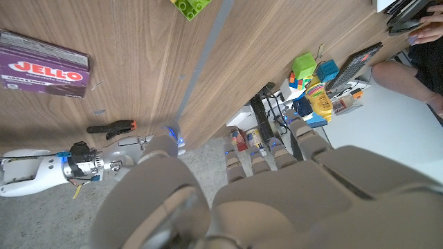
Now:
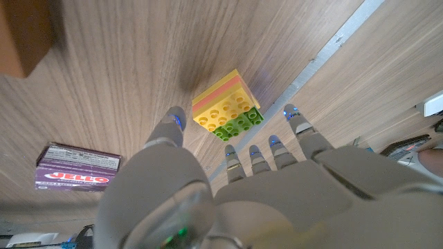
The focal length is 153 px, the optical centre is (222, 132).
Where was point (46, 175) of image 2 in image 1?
[10, 65]
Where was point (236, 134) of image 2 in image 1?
[199, 7]
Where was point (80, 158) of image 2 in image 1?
[42, 48]
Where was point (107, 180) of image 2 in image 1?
[80, 77]
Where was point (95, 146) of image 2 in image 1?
[55, 38]
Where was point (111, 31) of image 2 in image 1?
out of view
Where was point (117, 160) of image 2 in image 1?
[85, 57]
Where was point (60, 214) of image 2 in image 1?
[44, 145]
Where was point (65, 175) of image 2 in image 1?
[32, 66]
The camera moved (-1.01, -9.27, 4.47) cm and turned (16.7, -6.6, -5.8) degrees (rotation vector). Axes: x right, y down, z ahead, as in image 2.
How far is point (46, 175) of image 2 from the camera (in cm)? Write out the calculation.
Same point in image 1: (10, 65)
Lens distortion: small, but non-square pixels can throw off triangulation
Estimated depth ≈ 20.2 cm
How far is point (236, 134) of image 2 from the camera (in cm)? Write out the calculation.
Same point in image 1: (199, 7)
Lens distortion: small, but non-square pixels can throw off triangulation
Estimated depth ≈ 20.3 cm
